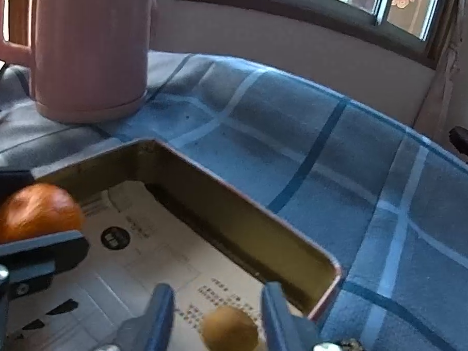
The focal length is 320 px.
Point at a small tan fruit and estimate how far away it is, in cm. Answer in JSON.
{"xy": [229, 332], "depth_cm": 13.2}
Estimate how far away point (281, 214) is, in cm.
24.1
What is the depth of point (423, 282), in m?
0.201
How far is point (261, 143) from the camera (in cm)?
30.1
